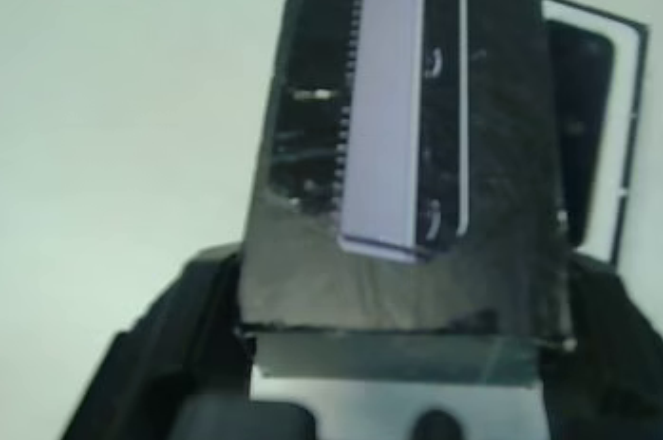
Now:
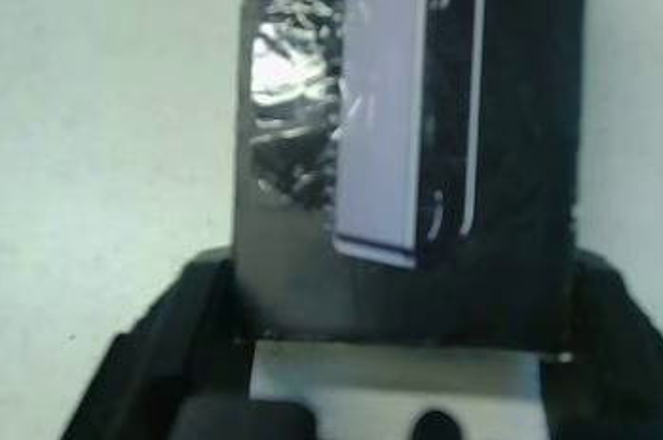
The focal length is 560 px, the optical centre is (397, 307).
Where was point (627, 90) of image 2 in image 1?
out of view
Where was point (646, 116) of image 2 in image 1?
out of view
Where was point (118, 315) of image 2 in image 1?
hidden
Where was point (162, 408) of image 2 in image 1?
on the gripper
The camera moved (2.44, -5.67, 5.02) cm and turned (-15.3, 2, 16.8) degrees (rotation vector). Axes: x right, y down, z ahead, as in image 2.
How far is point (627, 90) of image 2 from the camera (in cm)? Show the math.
Match in image 1: out of view, so can't triangulate
Depth by eye ≈ 14.4 cm
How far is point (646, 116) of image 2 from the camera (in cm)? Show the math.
Match in image 1: out of view, so can't triangulate
Depth by eye ≈ 14.3 cm
